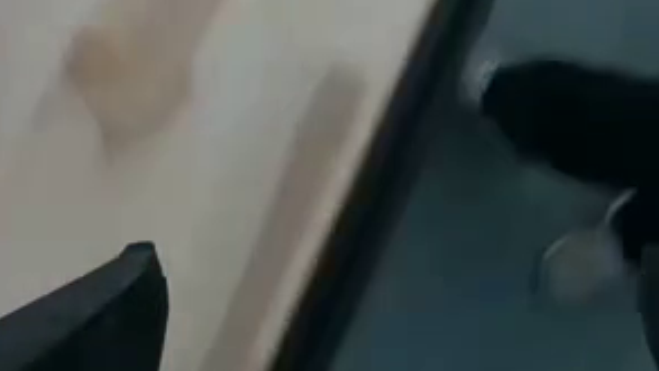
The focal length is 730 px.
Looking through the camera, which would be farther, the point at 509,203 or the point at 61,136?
the point at 509,203

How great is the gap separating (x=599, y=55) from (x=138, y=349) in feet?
0.74

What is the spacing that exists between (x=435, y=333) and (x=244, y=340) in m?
0.07

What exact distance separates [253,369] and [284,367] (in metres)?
0.01

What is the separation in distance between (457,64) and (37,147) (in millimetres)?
140

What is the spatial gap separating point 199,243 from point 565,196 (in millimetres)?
136

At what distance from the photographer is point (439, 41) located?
9.85 inches

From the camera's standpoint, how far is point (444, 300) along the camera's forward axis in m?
0.27

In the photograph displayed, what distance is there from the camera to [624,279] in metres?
0.28

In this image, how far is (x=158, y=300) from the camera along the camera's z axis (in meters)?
0.10

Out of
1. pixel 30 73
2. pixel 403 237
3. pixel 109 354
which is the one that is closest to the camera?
pixel 109 354

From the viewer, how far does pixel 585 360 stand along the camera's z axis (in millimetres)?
286

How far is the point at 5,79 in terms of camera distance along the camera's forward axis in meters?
0.21

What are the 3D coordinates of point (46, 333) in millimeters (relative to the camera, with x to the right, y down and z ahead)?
(-30, 15, 77)

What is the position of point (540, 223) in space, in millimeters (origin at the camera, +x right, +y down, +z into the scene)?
(79, 14, 272)

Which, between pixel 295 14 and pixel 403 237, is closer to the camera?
pixel 295 14

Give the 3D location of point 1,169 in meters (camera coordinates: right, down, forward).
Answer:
(-0.097, -0.005, 0.216)

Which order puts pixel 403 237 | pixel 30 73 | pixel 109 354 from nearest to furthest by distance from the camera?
pixel 109 354 < pixel 30 73 < pixel 403 237

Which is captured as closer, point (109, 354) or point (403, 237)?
point (109, 354)

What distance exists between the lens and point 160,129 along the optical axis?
22.8cm

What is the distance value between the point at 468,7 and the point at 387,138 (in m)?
0.05

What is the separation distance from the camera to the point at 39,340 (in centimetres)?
7.5

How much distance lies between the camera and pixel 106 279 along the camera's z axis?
0.305 ft
